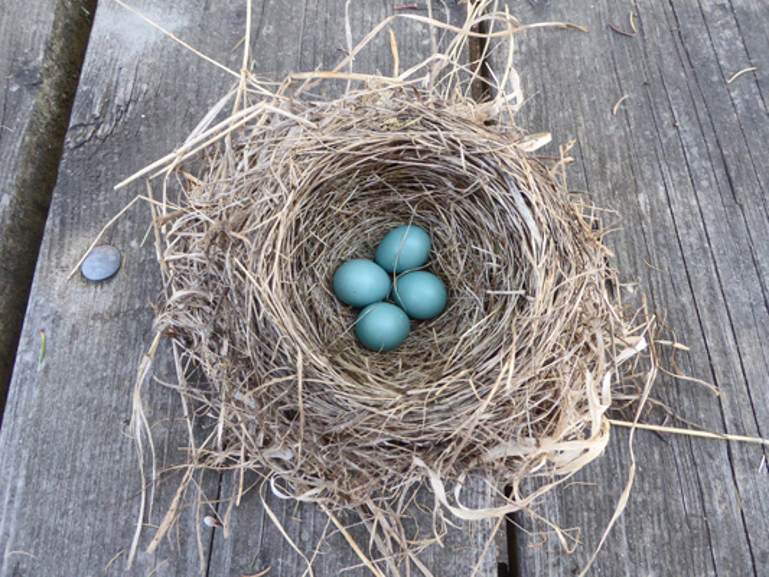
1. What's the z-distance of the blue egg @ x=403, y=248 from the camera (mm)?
309
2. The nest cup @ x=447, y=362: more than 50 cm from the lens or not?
No
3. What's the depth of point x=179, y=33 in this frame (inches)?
12.1
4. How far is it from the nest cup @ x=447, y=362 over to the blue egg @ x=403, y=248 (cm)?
6.2
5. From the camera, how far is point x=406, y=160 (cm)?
27.8
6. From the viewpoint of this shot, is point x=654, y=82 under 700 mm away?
Yes
